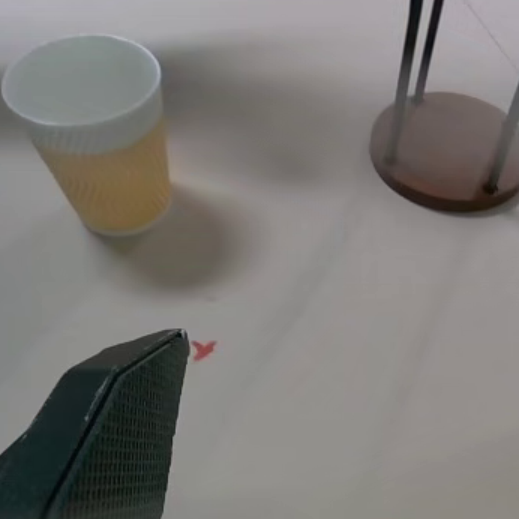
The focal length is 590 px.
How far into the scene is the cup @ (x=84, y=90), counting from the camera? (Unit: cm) 29.5cm.
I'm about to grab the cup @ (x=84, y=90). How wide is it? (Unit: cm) 6.3cm.
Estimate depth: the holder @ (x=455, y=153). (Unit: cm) 36.9cm.
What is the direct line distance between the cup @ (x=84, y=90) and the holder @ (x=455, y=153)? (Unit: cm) 21.4cm.
